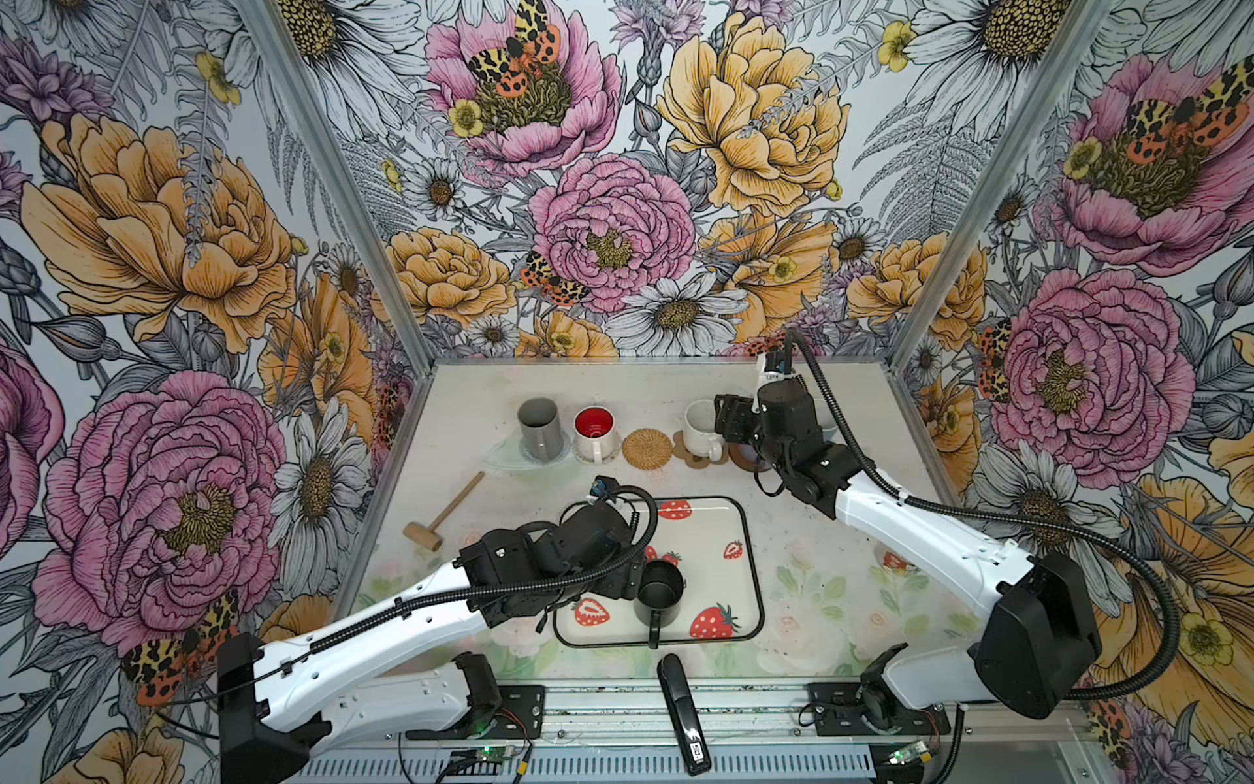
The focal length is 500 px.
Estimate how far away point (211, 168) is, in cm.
65.7
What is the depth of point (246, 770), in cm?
40.5
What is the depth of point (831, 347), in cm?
127.6
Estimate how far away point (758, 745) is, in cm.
72.9
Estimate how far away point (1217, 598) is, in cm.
58.3
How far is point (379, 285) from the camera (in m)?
1.066
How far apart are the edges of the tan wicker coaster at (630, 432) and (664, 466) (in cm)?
10.8
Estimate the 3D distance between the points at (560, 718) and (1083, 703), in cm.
79.7
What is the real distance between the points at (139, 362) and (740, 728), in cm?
90.9
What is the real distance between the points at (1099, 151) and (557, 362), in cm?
108.2
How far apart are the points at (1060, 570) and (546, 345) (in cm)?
106.7
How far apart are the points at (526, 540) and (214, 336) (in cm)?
51.9
